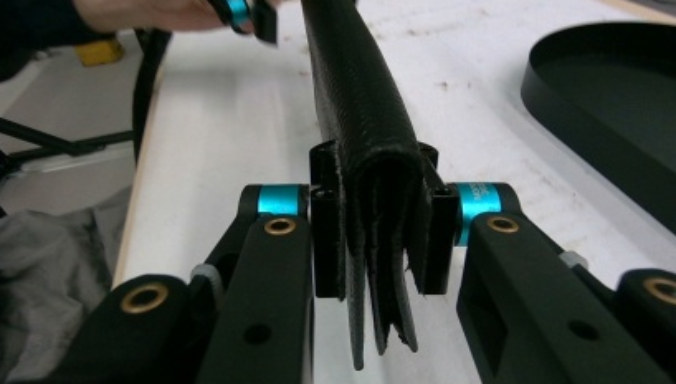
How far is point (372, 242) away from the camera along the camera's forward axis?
9.3cm

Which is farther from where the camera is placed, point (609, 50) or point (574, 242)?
point (609, 50)

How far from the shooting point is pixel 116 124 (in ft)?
5.67

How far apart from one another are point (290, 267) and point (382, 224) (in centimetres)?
3.4

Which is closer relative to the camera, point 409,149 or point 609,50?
point 409,149

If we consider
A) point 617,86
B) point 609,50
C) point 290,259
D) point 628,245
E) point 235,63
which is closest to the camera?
point 290,259

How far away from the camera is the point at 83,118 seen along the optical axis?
181.4cm

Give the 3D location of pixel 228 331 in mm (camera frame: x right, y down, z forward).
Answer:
(-15, 20, 51)

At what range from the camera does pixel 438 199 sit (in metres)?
0.08

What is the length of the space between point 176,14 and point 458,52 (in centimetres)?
26.5

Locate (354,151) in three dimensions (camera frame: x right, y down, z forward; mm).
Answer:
(4, -10, 86)

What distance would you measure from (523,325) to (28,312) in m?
0.39

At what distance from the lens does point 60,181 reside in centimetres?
147.8

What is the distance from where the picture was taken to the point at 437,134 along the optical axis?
10.49 inches

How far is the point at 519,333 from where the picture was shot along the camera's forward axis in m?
0.06

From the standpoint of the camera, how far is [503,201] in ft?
0.28

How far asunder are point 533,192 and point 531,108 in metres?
0.09

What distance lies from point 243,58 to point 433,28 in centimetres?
21.6

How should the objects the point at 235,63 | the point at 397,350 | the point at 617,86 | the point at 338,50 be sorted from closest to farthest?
1. the point at 338,50
2. the point at 397,350
3. the point at 617,86
4. the point at 235,63

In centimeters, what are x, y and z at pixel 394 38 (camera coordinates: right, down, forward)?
(6.2, -16.9, 39.4)

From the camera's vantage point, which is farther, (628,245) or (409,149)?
(628,245)

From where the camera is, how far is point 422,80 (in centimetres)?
32.6

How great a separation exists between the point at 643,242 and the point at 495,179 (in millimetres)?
81
